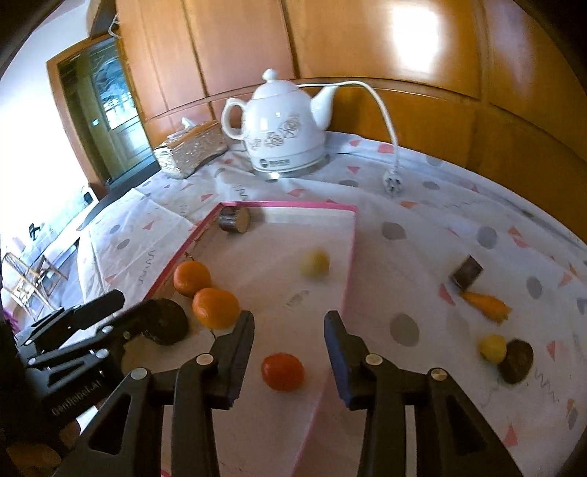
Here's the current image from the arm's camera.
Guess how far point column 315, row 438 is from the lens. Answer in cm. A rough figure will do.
12 cm
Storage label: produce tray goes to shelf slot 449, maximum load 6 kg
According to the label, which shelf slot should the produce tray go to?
Shelf slot 449
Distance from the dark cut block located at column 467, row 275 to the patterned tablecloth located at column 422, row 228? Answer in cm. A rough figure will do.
9 cm
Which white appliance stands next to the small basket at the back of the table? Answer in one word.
Kettle
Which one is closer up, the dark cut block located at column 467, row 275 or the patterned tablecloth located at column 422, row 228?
the dark cut block
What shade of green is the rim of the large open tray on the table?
The tray's rim is pink, not green.
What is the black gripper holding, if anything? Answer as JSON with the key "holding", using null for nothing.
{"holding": null}
